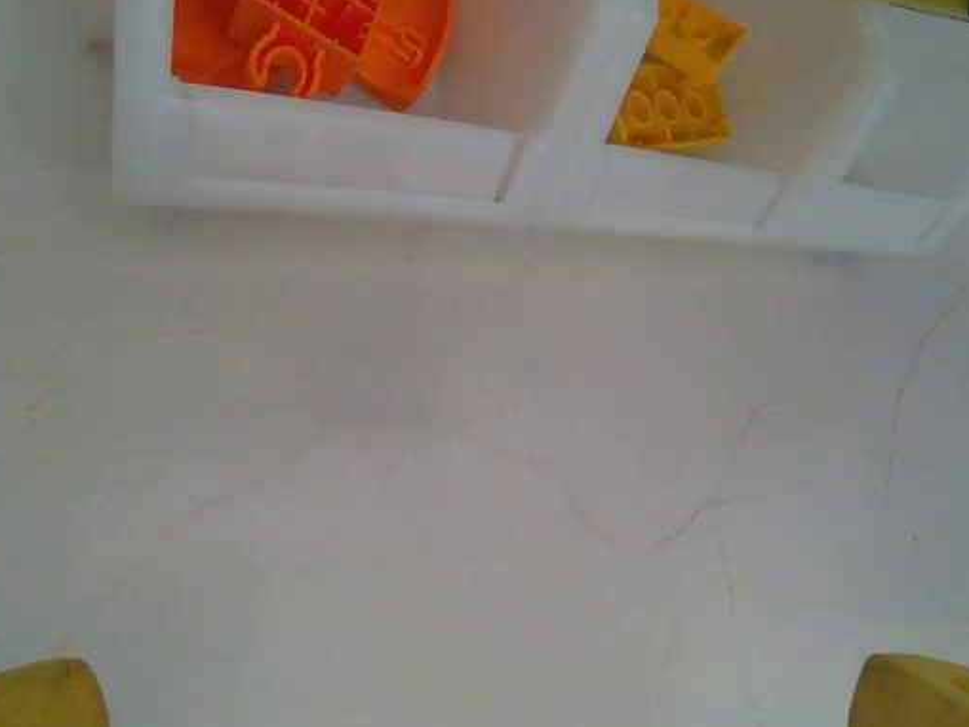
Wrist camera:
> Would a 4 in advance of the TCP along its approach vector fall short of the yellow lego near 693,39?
Yes
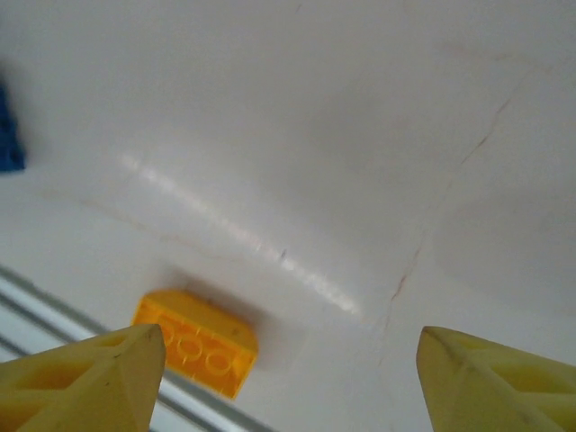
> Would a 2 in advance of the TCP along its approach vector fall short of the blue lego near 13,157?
Yes
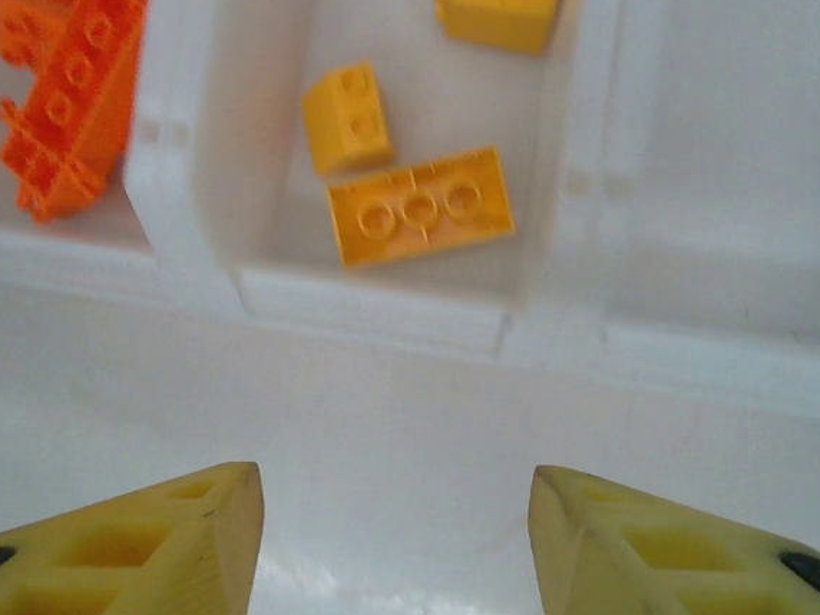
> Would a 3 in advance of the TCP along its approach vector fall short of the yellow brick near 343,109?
Yes
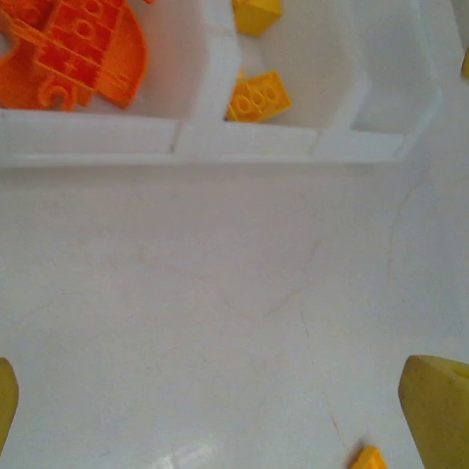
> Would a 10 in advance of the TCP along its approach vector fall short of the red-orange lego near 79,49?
No
